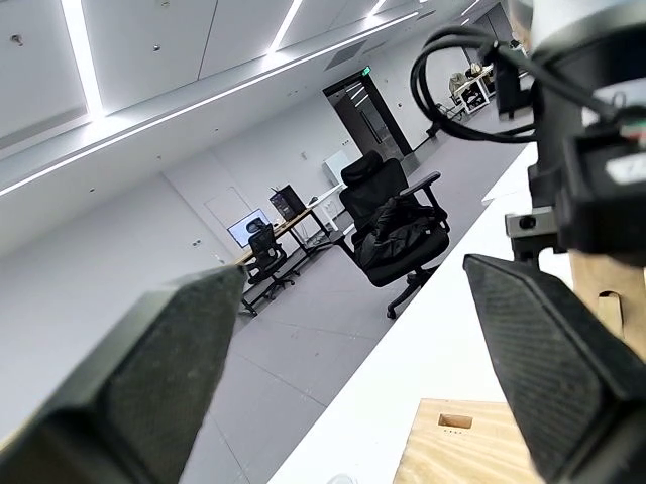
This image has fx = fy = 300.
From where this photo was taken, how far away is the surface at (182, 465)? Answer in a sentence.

Looking through the camera, the surface at (182, 465) is about 6.4 cm away.

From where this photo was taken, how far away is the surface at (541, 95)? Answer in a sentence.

Looking through the camera, the surface at (541, 95) is about 14.3 cm away.

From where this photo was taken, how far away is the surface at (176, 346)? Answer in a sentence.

Looking through the camera, the surface at (176, 346) is about 6.3 cm away.

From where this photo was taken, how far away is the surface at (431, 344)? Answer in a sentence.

Looking through the camera, the surface at (431, 344) is about 44.5 cm away.

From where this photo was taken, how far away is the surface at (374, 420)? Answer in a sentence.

Looking through the camera, the surface at (374, 420) is about 38.7 cm away.

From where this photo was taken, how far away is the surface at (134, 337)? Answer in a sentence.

Looking through the camera, the surface at (134, 337) is about 5.6 cm away.

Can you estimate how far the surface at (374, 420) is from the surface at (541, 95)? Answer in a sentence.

distance from the surface at (541, 95) to the surface at (374, 420) is roughly 37.6 cm

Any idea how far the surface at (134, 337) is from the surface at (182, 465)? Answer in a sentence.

The straight-line distance between the surface at (134, 337) and the surface at (182, 465) is 3.0 cm.

